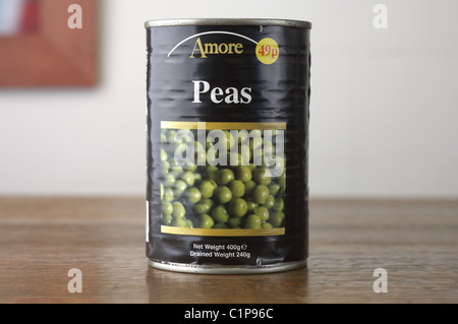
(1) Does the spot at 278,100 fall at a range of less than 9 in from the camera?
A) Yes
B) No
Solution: B) No
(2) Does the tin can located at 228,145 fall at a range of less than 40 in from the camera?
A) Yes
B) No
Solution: A) Yes
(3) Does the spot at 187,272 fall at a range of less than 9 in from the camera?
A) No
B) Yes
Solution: A) No
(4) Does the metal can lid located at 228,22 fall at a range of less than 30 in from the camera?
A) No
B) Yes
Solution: B) Yes
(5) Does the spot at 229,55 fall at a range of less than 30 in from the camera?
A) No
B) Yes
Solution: B) Yes
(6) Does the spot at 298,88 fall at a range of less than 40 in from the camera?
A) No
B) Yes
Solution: B) Yes
